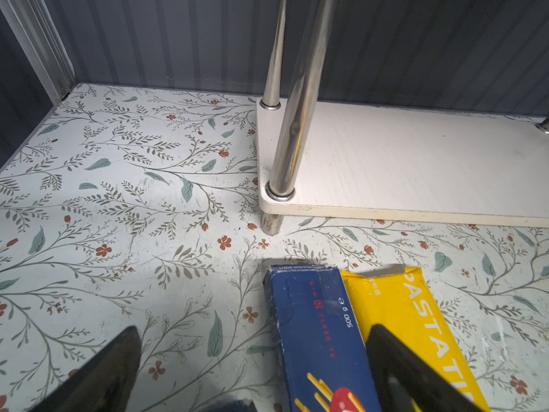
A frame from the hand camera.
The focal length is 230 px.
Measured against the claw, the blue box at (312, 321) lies right.
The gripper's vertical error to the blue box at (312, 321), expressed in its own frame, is 3.0 inches down.
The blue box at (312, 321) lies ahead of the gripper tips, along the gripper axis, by 2.7 inches.
